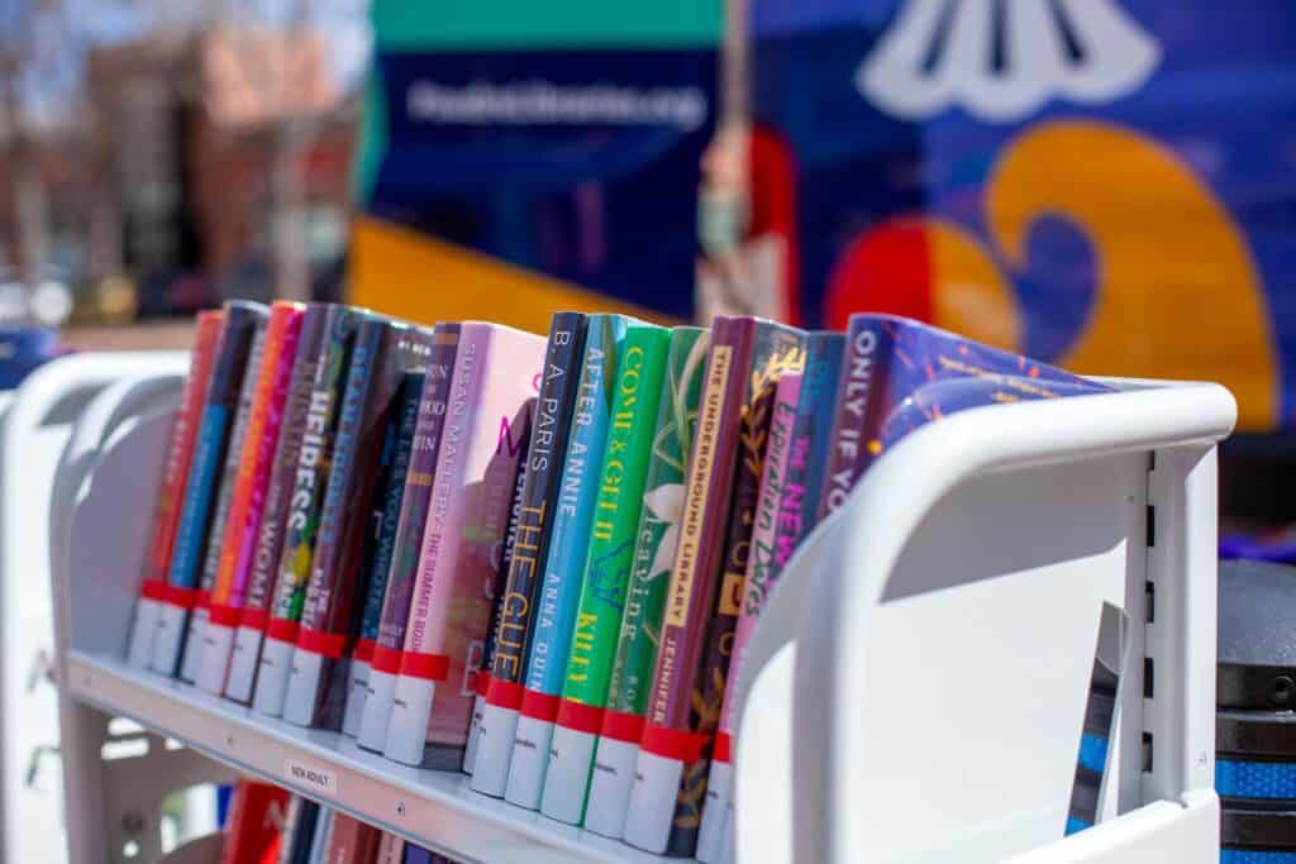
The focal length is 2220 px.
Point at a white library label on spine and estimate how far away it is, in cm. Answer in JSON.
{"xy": [652, 802], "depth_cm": 101.2}
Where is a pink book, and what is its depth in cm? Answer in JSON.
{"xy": [462, 543], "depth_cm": 112.6}
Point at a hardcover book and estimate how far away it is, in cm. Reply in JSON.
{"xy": [647, 583], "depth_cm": 103.7}
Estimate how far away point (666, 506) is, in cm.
103.8
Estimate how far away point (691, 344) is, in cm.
104.0
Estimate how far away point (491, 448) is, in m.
1.129
